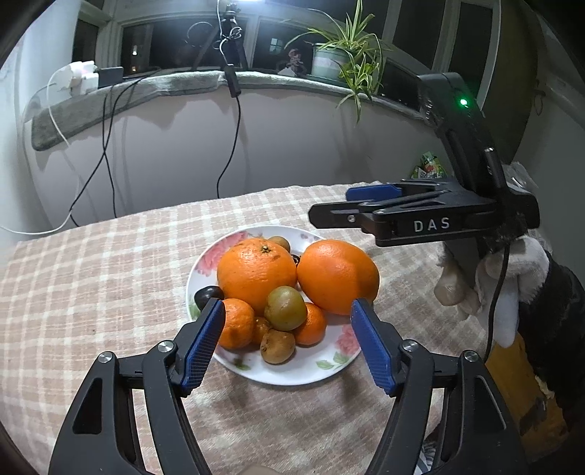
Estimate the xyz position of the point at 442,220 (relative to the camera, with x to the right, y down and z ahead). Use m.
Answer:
(0.083, -0.012, 0.101)

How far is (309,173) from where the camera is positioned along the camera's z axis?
0.582m

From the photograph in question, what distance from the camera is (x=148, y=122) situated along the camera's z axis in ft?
1.054

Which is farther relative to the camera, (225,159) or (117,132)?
(225,159)

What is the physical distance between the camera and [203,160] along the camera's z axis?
0.433 metres

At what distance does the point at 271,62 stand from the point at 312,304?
3.899 feet

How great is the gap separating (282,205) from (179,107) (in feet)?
0.906

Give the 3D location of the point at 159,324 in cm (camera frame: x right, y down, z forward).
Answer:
(-12.6, 7.9, 18.4)

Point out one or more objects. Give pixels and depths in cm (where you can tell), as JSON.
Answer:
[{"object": "potted plant", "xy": [340, 59], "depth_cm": 40.7}, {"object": "green-brown fruit", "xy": [285, 309], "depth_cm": 15.5}, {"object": "floral white plate", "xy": [311, 369], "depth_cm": 15.5}, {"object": "checked tablecloth", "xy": [91, 292]}]

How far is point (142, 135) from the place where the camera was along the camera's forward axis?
331 mm

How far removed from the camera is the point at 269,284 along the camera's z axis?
0.583 feet

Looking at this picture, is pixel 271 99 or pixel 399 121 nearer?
pixel 271 99

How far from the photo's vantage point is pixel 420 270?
296 mm

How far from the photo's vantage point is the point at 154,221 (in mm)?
282

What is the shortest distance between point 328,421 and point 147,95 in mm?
514

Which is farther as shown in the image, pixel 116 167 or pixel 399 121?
pixel 399 121

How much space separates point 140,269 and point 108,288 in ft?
0.158

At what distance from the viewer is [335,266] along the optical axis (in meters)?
0.176
